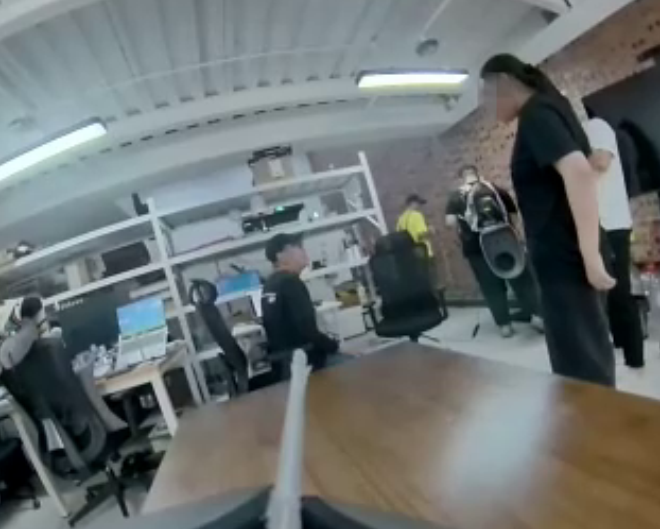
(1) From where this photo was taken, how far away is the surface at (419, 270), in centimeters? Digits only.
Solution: 258.1
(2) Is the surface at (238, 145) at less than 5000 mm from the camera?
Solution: Yes.
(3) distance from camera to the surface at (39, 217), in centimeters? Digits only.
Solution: 274.3
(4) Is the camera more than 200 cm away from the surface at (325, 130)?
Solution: Yes.
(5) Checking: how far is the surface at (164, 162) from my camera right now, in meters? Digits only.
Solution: 3.069
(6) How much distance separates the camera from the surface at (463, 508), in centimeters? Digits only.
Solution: 22.8
